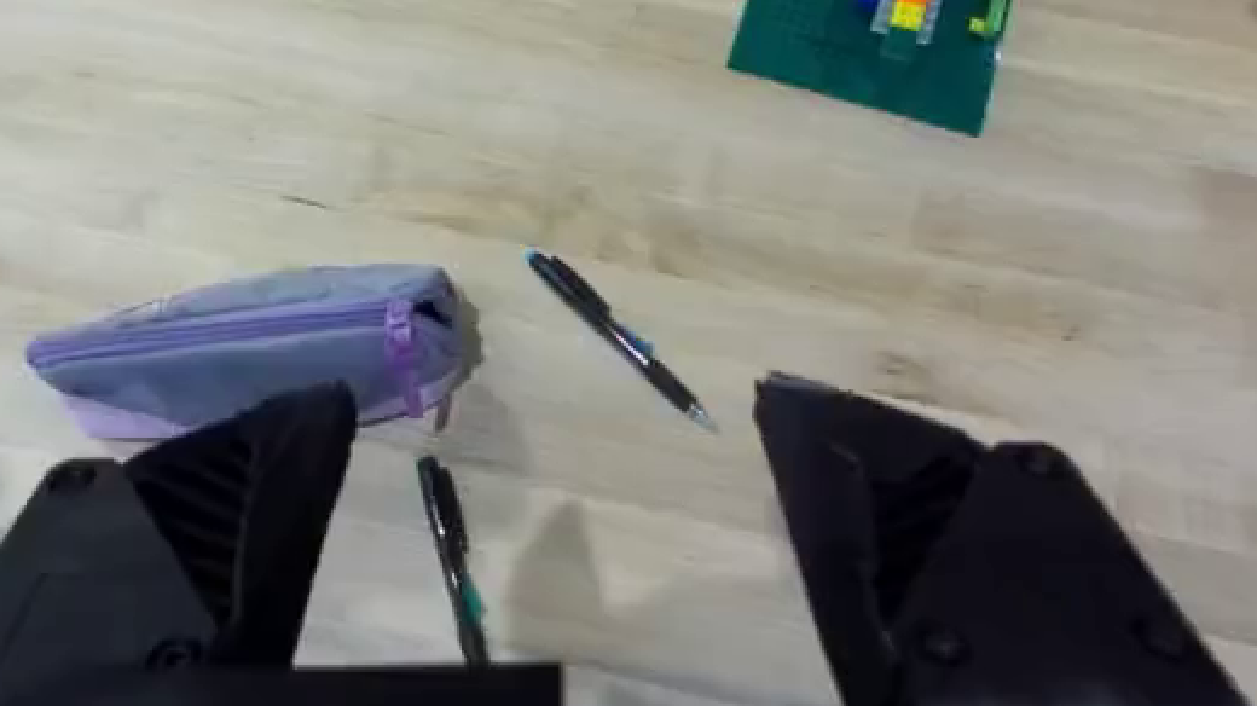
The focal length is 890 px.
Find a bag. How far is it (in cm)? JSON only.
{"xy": [250, 349], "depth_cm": 42.3}
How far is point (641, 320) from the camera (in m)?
0.52
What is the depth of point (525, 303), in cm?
52.1
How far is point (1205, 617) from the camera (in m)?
0.46
